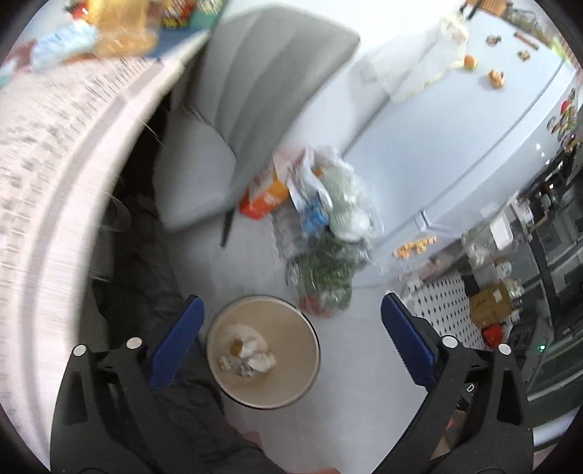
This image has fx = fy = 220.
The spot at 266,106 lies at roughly 46.7 cm from the camera.
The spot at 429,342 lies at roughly 6.7 cm from the camera.
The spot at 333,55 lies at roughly 33.2 cm from the camera.
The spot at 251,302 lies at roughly 44.9 cm from the camera.
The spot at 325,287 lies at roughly 84.9 cm from the camera.
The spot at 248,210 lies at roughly 103.5 cm from the camera.
